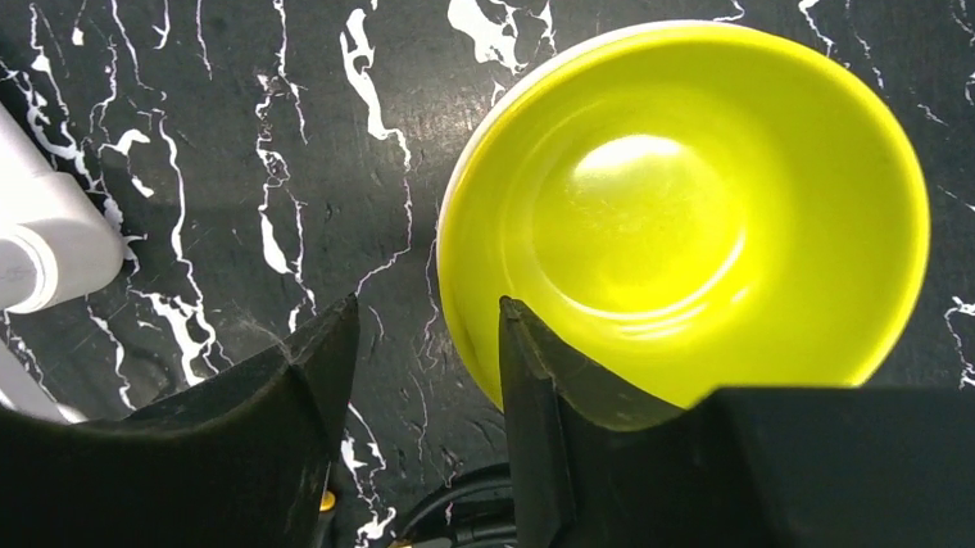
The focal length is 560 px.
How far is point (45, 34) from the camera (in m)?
0.237
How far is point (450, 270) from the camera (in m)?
0.146
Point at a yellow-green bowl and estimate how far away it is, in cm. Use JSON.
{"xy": [685, 202], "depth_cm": 18.0}
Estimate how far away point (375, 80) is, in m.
0.227
